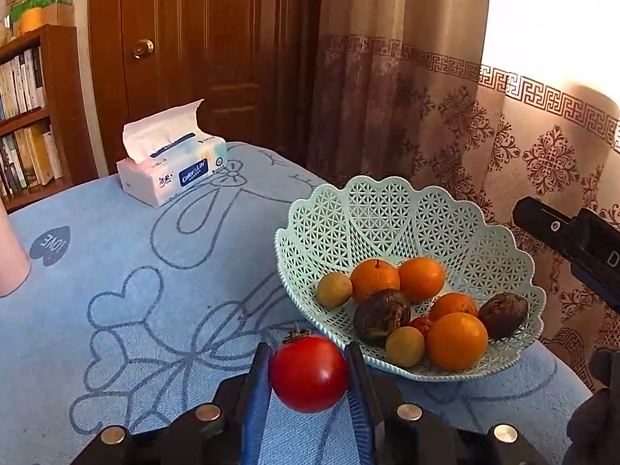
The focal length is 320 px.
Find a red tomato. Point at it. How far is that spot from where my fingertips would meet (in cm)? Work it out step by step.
Where the fingertips would meet: at (307, 352), depth ≈ 13.1 cm
Red tomato: at (306, 371), depth ≈ 10.4 cm
Ahead = object depth - fingertip depth = 10.4 - 13.1 = -2.7 cm
Right of the fingertips ≈ 0.0 cm
Down from the fingertips ≈ 0.0 cm
Distance = √(ahead² + right² + down²) = √((-2.7)² + 0.0² + 0.0²) = 2.7 cm
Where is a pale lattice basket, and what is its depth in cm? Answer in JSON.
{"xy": [336, 228], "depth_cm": 28.9}
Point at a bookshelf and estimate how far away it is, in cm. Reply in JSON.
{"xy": [64, 112], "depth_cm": 68.7}
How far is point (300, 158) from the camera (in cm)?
122.3
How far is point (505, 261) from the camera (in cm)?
24.9
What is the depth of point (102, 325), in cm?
21.6
